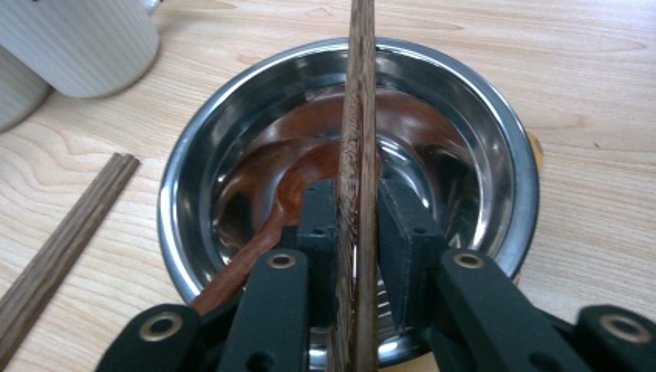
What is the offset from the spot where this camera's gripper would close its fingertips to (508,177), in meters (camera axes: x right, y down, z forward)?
(0.052, -0.009, 0.001)

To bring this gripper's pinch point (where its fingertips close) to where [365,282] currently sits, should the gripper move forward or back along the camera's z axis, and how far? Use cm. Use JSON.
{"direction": "back", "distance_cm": 3.1}

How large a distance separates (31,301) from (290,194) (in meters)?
0.15

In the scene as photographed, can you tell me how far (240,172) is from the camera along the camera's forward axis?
15.8cm

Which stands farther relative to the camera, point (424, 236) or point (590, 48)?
point (590, 48)

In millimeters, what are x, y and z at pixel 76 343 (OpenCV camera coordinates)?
(-119, 75, 158)

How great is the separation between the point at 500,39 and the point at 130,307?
0.26 meters

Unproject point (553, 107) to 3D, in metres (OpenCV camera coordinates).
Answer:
(0.120, -0.042, 0.178)

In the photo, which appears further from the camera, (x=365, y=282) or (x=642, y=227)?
(x=642, y=227)

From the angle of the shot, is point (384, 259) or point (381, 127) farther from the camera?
point (381, 127)

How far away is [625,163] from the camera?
15.7 centimetres

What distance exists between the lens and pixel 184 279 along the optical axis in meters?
0.11

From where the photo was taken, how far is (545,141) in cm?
16.9

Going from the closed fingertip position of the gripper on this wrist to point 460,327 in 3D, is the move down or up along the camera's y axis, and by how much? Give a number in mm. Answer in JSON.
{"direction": "down", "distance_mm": 19}

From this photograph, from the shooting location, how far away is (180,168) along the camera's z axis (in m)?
0.13

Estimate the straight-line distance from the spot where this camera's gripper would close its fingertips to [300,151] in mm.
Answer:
62

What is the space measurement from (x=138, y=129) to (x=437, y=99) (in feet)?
0.62

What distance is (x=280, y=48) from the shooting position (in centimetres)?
23.6

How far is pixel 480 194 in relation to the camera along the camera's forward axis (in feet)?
0.41

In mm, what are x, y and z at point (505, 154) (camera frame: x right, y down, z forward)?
(62, -11, 117)

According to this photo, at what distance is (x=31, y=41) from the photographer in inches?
7.71

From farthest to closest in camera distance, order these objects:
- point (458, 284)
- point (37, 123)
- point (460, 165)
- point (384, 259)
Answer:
point (37, 123) > point (460, 165) > point (384, 259) > point (458, 284)

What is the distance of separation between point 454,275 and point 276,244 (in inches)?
2.00

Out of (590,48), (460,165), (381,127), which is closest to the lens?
(460,165)

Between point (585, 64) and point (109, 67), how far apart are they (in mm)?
295

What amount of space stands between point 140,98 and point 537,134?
0.822 ft

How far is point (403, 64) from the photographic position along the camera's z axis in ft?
0.48
